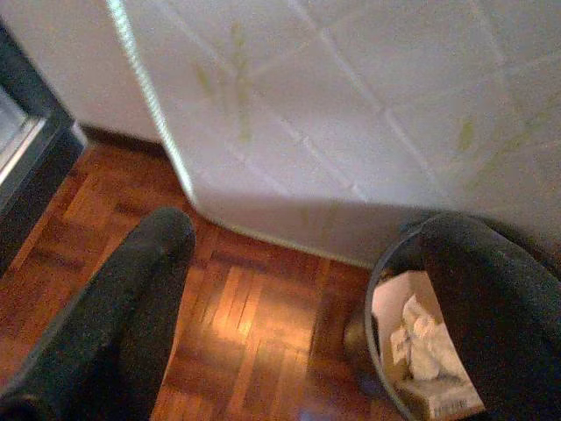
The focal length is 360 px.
Operator: Find the distance between point (279, 251) and the camera. Report lengths in cm.
Robot: That's 76.2 cm.
Operator: How far would I have to move to get from point (470, 262) to point (237, 122) in a straight line, in cm?
Robot: The distance is about 39.1 cm.
Operator: Looking at this photo, what's the depth of point (244, 183), in cm?
Robot: Looks like 57.2 cm.
Operator: what depth is point (14, 120) at
Report lengths in cm.
Robot: The camera is 74.6 cm from point (14, 120).
Operator: How much distance separates the camera from point (486, 315), in cm?
Robot: Point (486, 315) sits about 7.3 cm away.
Operator: Need to know if point (237, 122) is further from the camera than point (334, 195).
Robot: nope
Operator: Find the depth of point (470, 262). Report lengths in cm.
Robot: That's 8.0 cm.
